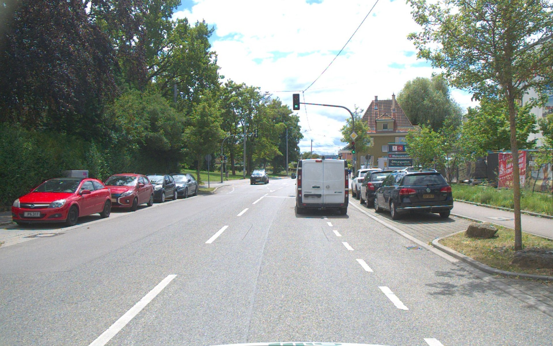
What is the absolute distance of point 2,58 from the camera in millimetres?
16884

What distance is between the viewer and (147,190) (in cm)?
2140

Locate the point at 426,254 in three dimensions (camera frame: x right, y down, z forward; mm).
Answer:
(2770, 1522, 8843)

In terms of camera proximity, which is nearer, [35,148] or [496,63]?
[496,63]

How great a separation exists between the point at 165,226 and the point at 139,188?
26.0 feet

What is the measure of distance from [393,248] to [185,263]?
4.28 metres

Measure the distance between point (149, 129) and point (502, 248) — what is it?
2726 cm

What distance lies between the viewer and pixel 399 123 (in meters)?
74.4

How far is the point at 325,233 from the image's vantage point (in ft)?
38.0

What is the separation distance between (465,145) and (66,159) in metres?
20.0

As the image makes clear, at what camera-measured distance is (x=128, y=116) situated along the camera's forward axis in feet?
95.2

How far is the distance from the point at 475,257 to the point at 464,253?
0.44 metres

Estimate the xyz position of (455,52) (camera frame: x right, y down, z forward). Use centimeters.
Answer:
(318, -204, 845)

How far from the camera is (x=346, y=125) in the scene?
34108mm

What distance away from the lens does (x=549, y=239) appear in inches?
375

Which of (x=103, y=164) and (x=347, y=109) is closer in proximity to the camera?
(x=103, y=164)

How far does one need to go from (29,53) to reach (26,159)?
4134 millimetres

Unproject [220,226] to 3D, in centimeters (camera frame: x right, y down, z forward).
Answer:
(-165, 146, 1270)

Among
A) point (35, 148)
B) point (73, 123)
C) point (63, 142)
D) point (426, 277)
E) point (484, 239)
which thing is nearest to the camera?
point (426, 277)

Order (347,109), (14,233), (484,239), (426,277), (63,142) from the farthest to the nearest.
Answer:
(347,109), (63,142), (14,233), (484,239), (426,277)

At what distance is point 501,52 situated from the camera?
8328mm

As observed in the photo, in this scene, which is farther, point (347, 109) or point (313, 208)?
point (347, 109)

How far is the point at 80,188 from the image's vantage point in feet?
49.4
